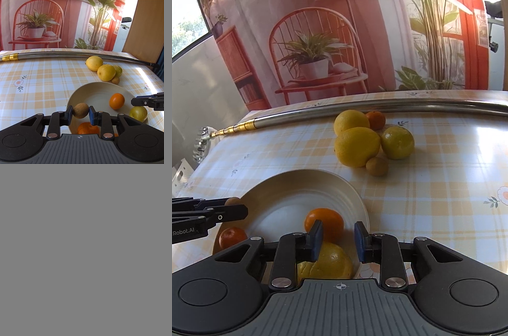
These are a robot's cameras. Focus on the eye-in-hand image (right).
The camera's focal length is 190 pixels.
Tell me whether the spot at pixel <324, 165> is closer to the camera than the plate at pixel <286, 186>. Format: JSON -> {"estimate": false}
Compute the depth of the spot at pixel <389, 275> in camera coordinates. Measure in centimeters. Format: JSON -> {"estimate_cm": 5.9}
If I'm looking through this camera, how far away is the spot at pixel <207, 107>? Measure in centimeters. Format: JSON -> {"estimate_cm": 112.8}
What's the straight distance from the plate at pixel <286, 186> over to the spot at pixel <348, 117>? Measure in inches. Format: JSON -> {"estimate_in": 5.8}
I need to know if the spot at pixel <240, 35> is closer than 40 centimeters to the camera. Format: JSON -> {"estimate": false}
